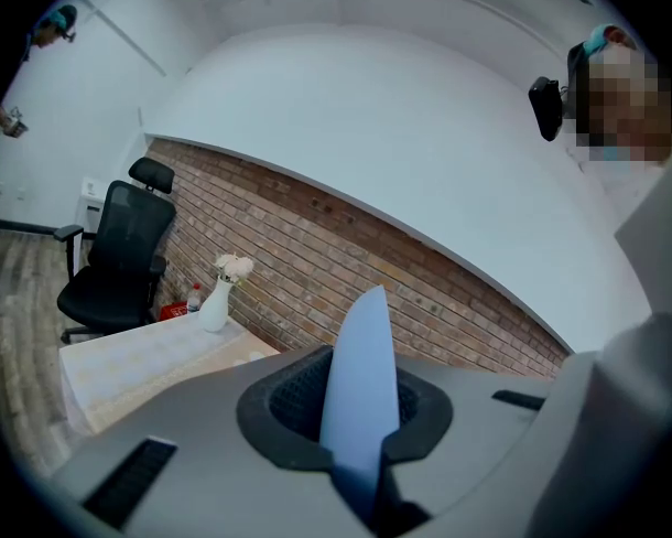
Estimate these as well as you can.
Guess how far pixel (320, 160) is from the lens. 0.639 m.
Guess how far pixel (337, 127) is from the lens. 0.632 m.
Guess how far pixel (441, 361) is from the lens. 0.703 m.
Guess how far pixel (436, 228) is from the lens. 0.585 m.
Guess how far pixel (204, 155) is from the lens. 0.895 m.
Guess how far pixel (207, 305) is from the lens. 0.501 m.
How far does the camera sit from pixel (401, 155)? 0.597 m.
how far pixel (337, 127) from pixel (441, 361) 1.249 m.
